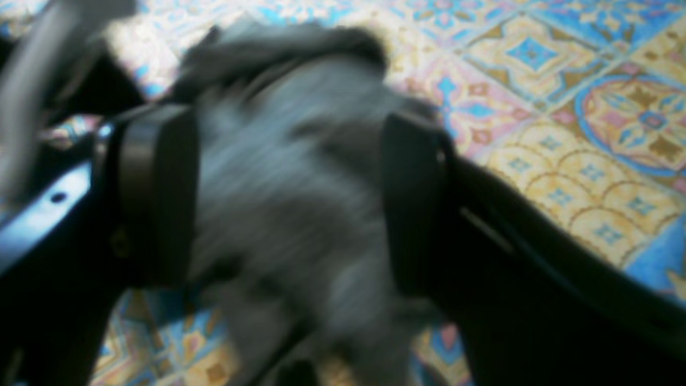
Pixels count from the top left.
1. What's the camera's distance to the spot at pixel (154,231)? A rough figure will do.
Approximately 8 cm.
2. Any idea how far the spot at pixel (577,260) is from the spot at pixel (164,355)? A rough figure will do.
Approximately 20 cm.
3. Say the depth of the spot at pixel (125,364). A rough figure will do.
Approximately 21 cm.
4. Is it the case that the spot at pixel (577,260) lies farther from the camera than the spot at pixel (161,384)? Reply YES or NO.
NO.
